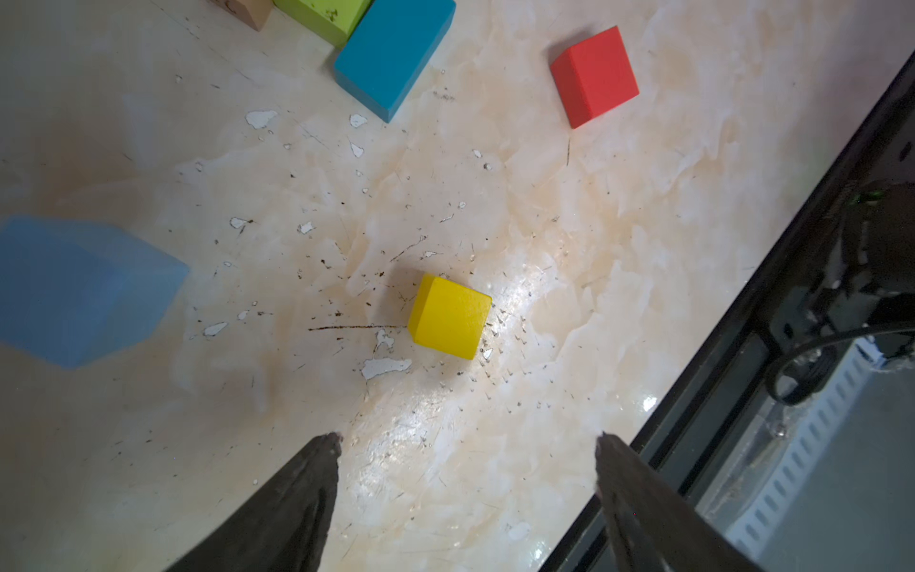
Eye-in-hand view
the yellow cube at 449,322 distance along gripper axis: 0.038 meters.
